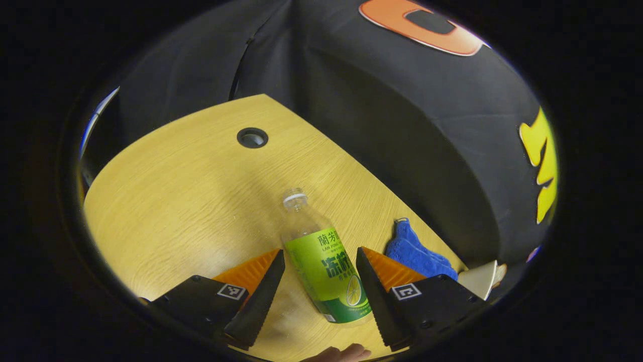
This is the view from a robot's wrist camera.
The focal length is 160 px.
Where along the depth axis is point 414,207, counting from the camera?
The camera is 12.4 in from point 414,207.

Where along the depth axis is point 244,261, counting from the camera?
The camera is 5.2 in from point 244,261.

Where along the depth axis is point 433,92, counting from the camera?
The camera is 6.5 in from point 433,92.

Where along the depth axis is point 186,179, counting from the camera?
The camera is 5.8 in from point 186,179.

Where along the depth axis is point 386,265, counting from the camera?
The camera is 4.0 in from point 386,265.

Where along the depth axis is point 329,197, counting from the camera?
The camera is 9.1 in from point 329,197.

